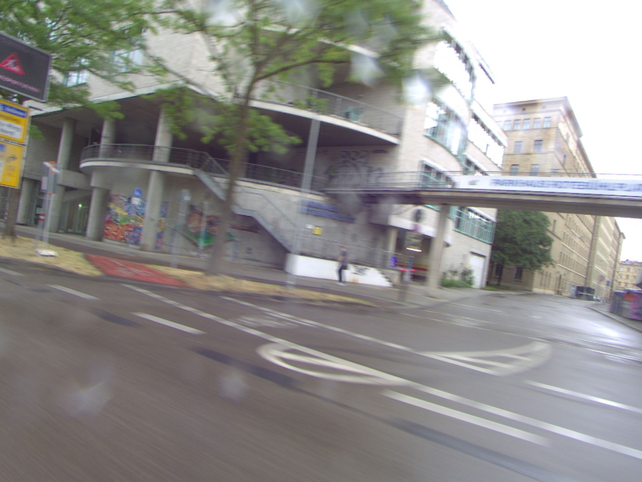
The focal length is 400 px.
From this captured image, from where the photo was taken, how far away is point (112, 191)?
88.4 feet

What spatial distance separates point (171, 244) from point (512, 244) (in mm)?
40940

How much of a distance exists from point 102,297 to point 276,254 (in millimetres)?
15041

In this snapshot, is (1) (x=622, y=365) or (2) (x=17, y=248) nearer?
(1) (x=622, y=365)

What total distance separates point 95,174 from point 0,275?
1976 cm

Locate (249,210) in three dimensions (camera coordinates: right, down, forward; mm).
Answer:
(-3949, -1614, 21910)

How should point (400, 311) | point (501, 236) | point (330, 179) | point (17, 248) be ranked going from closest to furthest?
1. point (400, 311)
2. point (17, 248)
3. point (330, 179)
4. point (501, 236)

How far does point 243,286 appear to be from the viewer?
12.1 m

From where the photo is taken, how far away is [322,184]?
27666 millimetres

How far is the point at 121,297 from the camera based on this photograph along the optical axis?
879cm

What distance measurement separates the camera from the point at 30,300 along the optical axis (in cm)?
708

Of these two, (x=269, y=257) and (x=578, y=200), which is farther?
(x=269, y=257)

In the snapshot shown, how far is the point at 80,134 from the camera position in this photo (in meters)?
36.3

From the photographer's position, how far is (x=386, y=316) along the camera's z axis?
11874mm

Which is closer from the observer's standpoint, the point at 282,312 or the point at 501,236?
the point at 282,312

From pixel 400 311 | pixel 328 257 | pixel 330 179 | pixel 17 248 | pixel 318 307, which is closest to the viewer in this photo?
pixel 318 307

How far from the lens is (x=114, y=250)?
69.5 feet

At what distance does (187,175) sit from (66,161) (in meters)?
15.5

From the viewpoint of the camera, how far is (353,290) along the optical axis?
58.3ft

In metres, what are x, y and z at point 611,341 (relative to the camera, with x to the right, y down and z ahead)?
(9.77, 3.26, 13.29)

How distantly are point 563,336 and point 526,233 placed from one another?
4011cm

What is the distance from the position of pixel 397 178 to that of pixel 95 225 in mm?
20258

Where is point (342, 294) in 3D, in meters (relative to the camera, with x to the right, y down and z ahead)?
(0.84, 2.00, 15.31)
